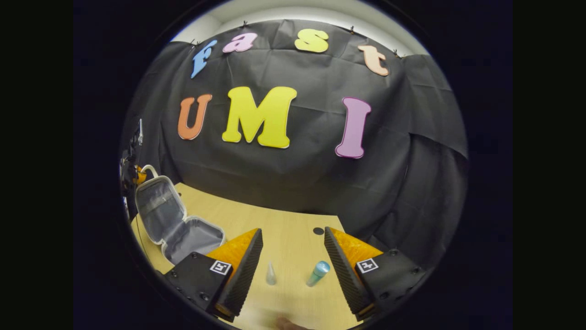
camera-nearest of the surface at (360, 258) and the surface at (233, 179) ... the surface at (360, 258)
lens-to-surface at (182, 176) distance ... 83.1 centimetres
the surface at (324, 260) z distance from camera ... 49.2 centimetres
